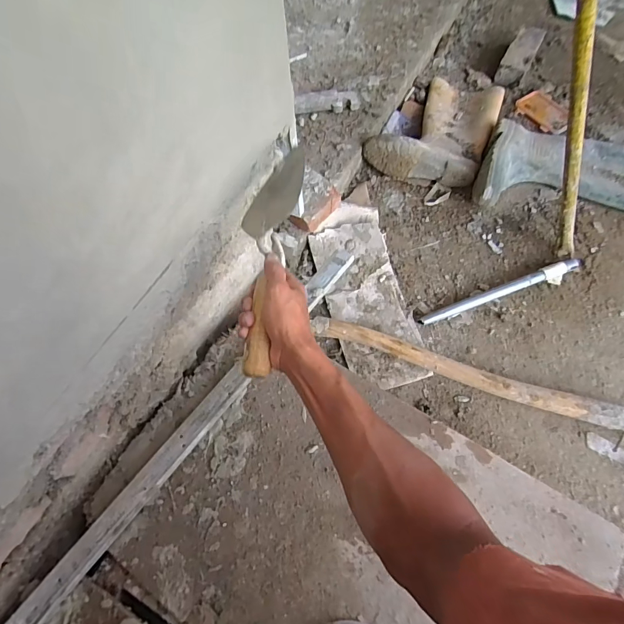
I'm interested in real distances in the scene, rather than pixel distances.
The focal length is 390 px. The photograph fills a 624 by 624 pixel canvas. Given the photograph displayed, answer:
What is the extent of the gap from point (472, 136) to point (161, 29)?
79.9 cm

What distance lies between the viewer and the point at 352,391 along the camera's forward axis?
411 mm

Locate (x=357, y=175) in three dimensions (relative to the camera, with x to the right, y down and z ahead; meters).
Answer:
(0.108, -0.324, 0.936)

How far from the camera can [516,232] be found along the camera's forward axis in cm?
84.6

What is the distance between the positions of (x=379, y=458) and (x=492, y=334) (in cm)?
47.4

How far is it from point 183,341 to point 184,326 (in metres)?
0.032

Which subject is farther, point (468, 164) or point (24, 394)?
point (468, 164)

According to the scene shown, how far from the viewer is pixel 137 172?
37.8 centimetres

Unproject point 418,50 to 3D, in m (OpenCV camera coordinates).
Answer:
(0.288, -0.707, 1.062)

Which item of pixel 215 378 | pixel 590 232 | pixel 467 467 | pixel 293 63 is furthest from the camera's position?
pixel 293 63

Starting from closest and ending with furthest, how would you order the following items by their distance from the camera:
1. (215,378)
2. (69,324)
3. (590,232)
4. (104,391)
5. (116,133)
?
1. (116,133)
2. (69,324)
3. (104,391)
4. (215,378)
5. (590,232)

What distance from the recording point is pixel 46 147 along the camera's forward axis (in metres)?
0.293

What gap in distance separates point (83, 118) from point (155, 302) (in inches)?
9.05

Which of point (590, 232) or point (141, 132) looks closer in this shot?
point (141, 132)

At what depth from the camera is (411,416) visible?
61.2cm

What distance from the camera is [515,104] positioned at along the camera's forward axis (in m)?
1.013

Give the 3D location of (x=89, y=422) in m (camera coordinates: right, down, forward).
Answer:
(-0.300, 0.149, 0.530)

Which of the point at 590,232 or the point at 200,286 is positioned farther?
the point at 590,232

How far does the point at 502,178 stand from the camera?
815 millimetres

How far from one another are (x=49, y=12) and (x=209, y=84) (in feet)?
0.580

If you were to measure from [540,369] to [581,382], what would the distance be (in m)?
0.069

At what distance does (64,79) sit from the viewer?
0.285 metres

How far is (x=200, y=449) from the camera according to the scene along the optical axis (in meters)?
0.607
